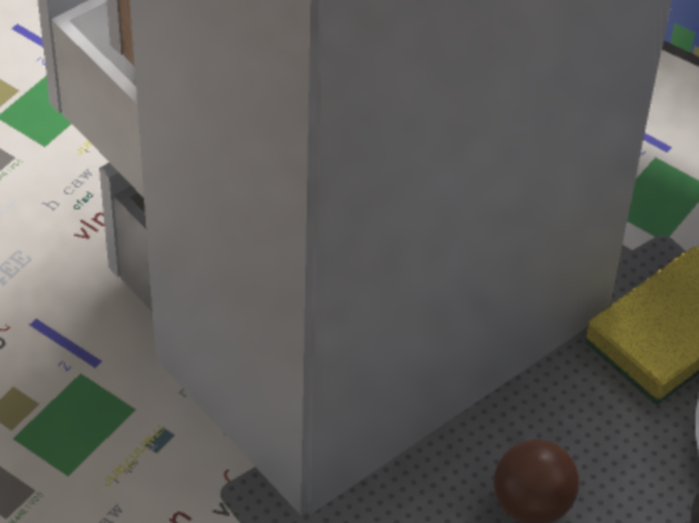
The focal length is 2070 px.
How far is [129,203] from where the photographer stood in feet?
4.67

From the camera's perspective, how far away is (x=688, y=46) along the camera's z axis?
155.1 centimetres

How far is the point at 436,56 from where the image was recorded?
1.12 metres

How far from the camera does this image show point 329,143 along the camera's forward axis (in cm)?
110.9

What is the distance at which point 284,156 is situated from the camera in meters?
1.13

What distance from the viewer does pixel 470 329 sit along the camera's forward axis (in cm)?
136.9

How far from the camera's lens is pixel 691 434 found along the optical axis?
1437mm
